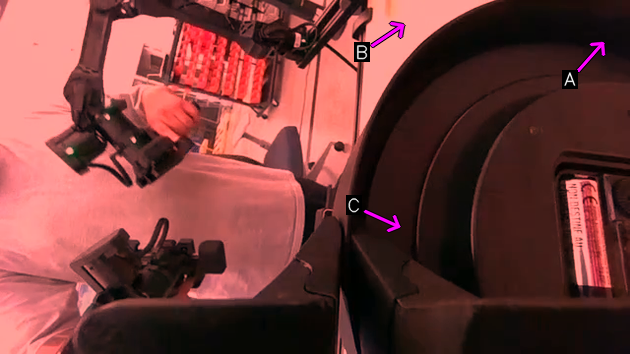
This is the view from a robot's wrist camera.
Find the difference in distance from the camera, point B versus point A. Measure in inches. 13.4 inches
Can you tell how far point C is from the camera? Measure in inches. 4.5 inches
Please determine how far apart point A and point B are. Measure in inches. 15.0 inches
